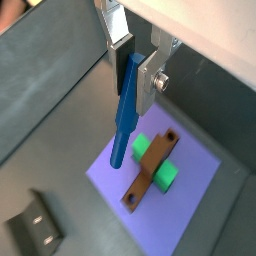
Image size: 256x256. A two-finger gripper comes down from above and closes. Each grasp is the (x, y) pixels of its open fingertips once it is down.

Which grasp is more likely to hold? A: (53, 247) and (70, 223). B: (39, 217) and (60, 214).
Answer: B

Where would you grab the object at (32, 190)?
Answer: [[42, 222], [54, 204]]

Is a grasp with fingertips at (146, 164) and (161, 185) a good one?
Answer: No

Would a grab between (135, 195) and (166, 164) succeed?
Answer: No

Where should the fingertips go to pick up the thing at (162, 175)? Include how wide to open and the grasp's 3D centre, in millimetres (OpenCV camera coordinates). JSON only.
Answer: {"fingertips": [[134, 162], [155, 184]], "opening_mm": 54, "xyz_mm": [41, 71, 325]}

